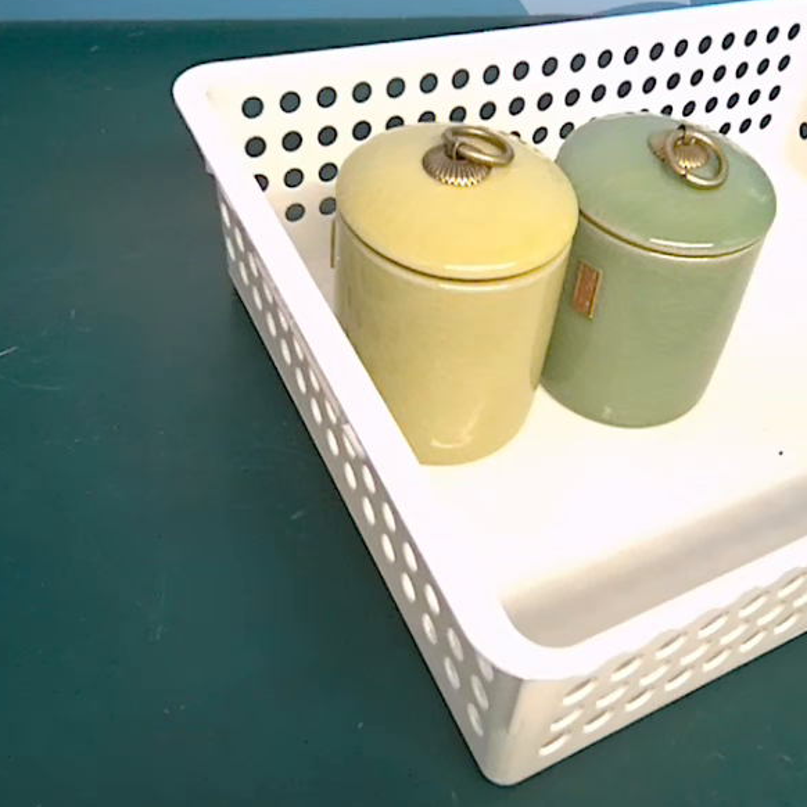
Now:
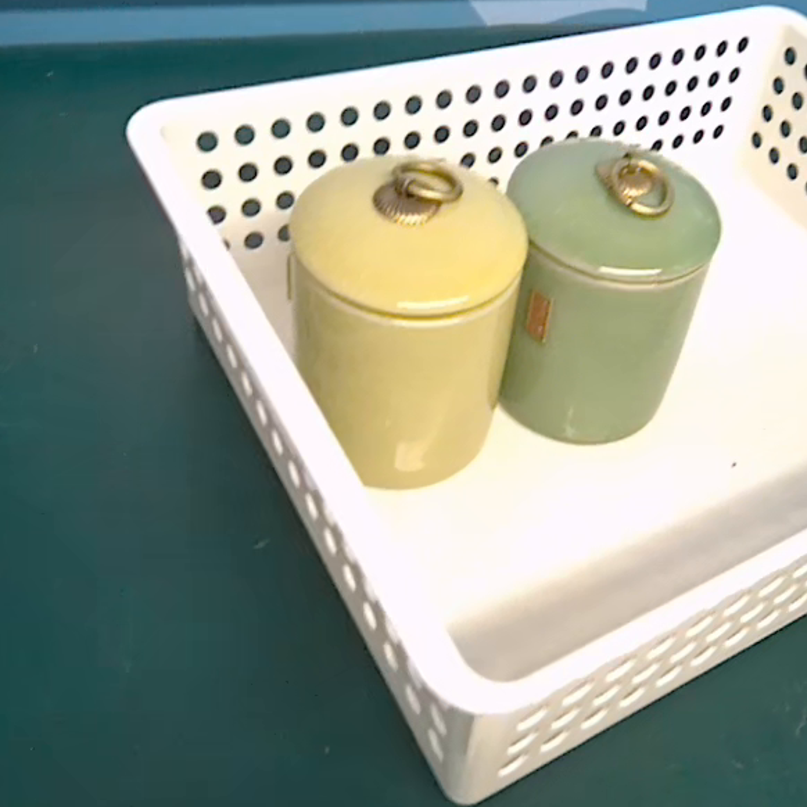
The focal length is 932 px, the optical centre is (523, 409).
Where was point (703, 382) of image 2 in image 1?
[749, 369]
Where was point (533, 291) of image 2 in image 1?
[582, 263]
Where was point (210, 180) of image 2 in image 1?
[253, 148]
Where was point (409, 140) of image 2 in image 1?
[455, 115]
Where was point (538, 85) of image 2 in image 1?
[587, 64]
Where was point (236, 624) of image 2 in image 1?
[270, 594]
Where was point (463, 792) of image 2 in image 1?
[502, 771]
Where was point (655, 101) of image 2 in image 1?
[703, 87]
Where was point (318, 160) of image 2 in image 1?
[363, 131]
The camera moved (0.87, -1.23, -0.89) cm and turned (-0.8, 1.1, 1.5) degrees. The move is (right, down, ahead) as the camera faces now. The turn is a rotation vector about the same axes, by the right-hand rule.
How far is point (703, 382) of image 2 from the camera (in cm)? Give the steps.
Same point in image 1: (749, 369)
Lens distortion: small
Without the rotation = (749, 369) rotated by (0.8, -1.1, -1.5) degrees = (729, 351)
Shift in y = 351 - 382 = -31 px
Pixels from centre = 351 - 409 = -58 px
Depth = (focal length * move down - pixels from centre * move ahead) / shift = (932 * (-1.23) - (-58) * (-0.89)) / (-31) = (-1146.36 - 51.62) / (-31) = -1197.98 / (-31) = 38.6 cm
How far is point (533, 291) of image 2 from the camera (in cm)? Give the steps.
Same point in image 1: (582, 263)
Lens distortion: small, but non-square pixels can throw off triangulation
Depth by eye ≈ 32.6 cm
